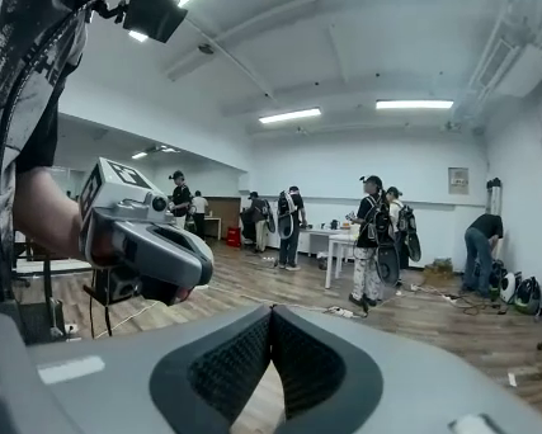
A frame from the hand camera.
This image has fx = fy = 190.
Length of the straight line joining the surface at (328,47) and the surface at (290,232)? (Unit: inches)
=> 128.8 inches
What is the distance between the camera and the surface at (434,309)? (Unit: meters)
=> 2.069 meters
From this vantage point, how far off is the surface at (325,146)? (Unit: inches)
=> 175.8 inches
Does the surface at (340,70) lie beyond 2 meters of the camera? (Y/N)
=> Y
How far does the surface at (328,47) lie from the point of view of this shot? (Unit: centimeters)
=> 200.8 centimeters
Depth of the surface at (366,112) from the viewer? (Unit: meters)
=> 3.211 meters
